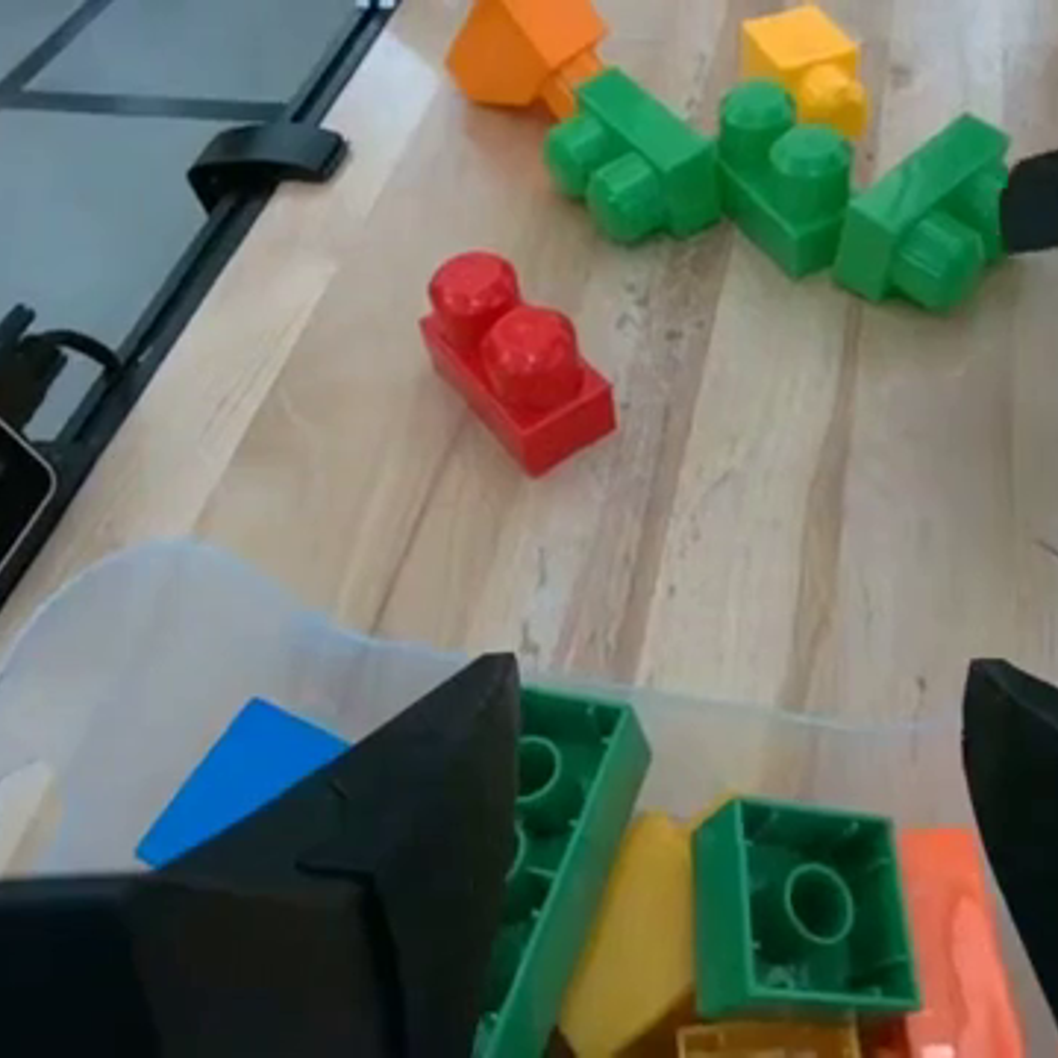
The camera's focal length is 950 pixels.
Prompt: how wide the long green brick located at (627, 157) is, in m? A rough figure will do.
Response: Maybe 0.04 m.

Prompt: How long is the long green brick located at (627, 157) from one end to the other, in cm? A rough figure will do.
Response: That's around 6 cm.

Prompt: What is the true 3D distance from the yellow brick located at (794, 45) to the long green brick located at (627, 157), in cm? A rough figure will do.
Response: They're about 8 cm apart.

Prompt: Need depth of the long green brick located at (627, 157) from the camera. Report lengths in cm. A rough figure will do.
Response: It's about 32 cm away.

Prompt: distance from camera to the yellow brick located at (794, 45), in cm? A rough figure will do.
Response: 34 cm from the camera.

